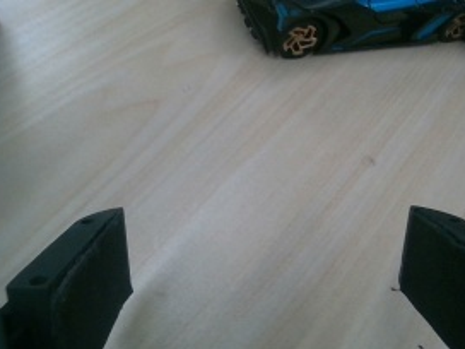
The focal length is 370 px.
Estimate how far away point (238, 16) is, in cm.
19.4
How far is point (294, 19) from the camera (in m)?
0.162
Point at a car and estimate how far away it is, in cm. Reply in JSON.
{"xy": [300, 28], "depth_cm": 16.7}
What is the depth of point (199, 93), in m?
0.166
